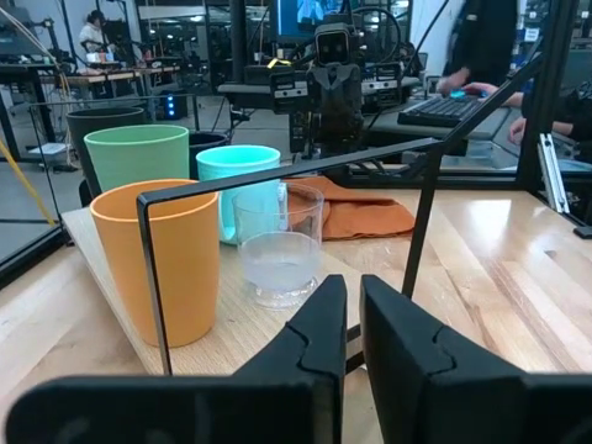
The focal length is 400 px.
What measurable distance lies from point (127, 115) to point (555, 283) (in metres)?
0.507

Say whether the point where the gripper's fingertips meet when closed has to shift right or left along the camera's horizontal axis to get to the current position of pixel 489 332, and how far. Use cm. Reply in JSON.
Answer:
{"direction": "right", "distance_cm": 16.8}

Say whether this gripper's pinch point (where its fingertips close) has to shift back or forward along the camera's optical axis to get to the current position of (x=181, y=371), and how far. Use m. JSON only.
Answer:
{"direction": "forward", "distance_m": 0.169}

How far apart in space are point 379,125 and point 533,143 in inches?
16.32

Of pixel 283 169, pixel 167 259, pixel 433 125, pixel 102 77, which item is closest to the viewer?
pixel 283 169

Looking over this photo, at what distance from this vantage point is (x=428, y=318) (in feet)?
0.250

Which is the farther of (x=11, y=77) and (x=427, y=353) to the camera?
(x=11, y=77)

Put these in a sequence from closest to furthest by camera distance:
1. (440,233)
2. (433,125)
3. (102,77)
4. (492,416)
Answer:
1. (492,416)
2. (440,233)
3. (433,125)
4. (102,77)

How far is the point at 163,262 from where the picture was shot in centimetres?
25.6

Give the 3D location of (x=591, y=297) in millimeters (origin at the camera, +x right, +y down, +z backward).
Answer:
(318, 82, -409)

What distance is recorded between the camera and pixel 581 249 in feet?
1.670

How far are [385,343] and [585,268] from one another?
513 mm

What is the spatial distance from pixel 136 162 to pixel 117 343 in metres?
0.163

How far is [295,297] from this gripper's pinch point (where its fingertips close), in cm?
25.1

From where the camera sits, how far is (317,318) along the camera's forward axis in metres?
0.077

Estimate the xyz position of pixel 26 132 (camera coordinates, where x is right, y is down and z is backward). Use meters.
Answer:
(-2.939, -0.976, -4.486)

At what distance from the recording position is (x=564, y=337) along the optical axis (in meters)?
0.355

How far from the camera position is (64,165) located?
434.8 centimetres

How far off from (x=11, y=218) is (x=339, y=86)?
3.221m

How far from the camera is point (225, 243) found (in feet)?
1.472

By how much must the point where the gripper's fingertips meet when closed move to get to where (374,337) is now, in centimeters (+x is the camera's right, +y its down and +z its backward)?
(0.1, 0.5, 2.3)

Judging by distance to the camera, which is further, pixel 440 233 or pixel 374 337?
pixel 440 233

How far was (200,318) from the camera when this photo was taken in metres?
0.300

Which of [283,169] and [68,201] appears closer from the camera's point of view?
[283,169]

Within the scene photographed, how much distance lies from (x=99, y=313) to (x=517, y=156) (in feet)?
2.528

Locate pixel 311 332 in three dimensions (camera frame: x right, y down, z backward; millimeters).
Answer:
(3, 20, -71)

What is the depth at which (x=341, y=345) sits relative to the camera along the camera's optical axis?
0.069m
